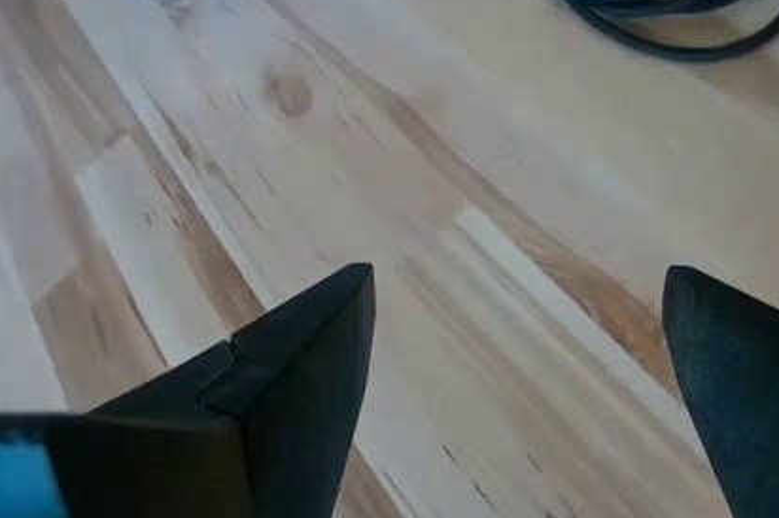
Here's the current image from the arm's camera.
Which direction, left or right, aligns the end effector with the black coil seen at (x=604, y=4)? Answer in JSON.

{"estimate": "right"}

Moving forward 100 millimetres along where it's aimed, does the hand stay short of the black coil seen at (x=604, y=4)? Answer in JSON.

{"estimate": true}

